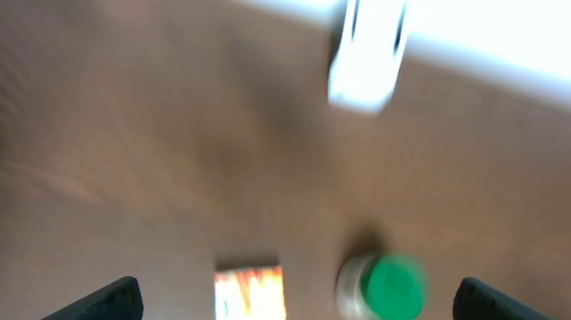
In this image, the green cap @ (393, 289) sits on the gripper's right.
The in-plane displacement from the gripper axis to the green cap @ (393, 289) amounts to 0.096 metres right and 0.169 metres down.
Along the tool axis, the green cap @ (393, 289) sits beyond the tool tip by 0.173 metres.
